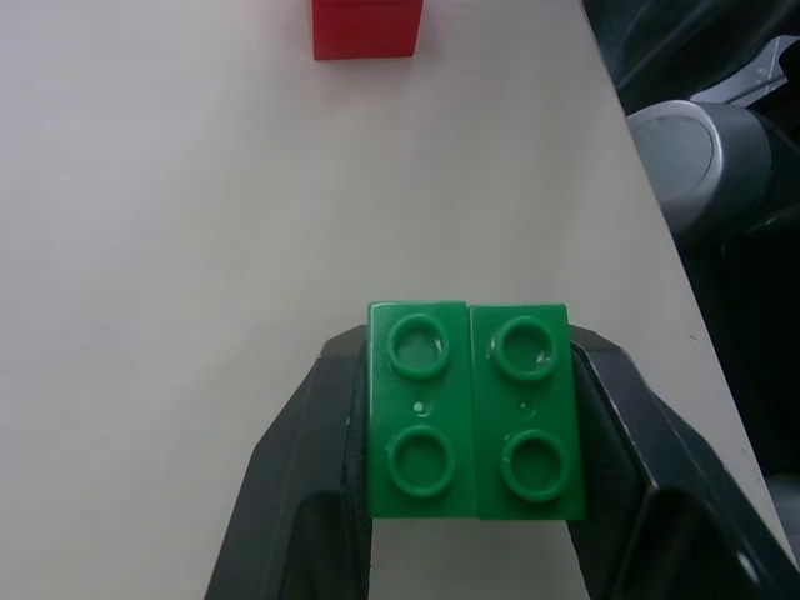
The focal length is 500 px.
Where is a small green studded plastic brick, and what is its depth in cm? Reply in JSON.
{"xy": [420, 468], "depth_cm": 7.3}
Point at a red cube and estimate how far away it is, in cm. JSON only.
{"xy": [363, 28], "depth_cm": 13.7}
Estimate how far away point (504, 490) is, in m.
0.072
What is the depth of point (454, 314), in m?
0.078
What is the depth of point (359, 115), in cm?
13.9
